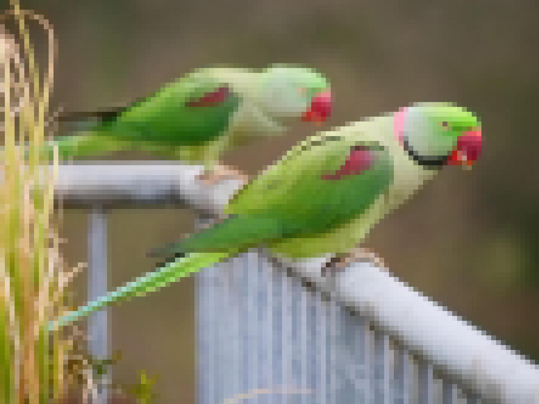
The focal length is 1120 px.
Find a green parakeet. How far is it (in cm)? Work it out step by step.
Position in the image: (323, 193)
Edge pixels: (61, 323), (475, 119)
Size in pixels = sqrt((475 - 61)^2 + (323 - 119)^2) = 462 px
Physical size: about 41.0 cm
Distance = focal length * physical size / size in pixels = 1120 * 41.0 / 462 = 99.4 cm
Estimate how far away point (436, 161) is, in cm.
102.7
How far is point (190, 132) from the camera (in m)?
1.297
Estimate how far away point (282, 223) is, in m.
0.975
